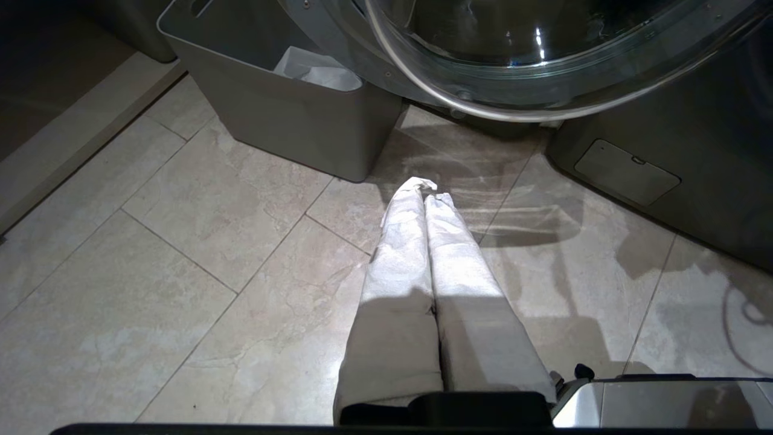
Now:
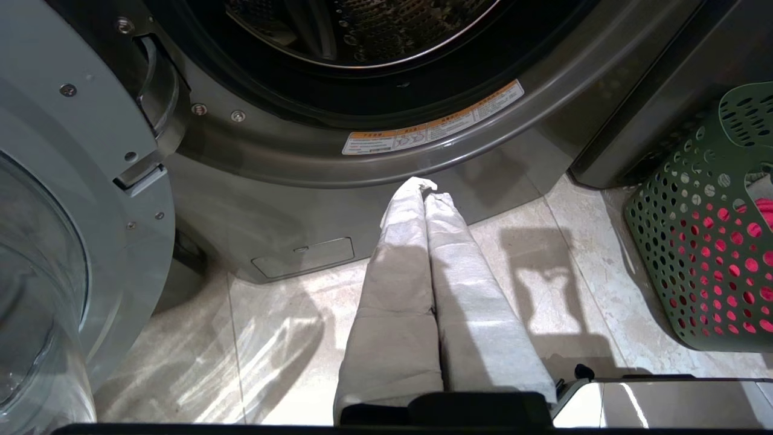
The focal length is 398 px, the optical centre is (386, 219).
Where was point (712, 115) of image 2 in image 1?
out of view
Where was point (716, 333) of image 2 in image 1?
out of view
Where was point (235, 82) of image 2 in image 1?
out of view
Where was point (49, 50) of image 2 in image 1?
out of view
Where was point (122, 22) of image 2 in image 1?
out of view
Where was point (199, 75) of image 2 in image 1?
out of view
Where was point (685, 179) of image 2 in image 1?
out of view
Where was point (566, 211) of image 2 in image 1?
hidden
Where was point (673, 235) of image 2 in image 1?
out of view
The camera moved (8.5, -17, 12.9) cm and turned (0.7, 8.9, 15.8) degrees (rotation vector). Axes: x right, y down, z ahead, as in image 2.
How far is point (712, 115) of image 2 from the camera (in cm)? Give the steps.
In image 1: out of view, so can't triangulate
Depth by eye ~ 56.8 cm
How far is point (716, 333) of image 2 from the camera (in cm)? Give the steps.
In image 1: out of view, so can't triangulate
Depth by eye ~ 62.6 cm
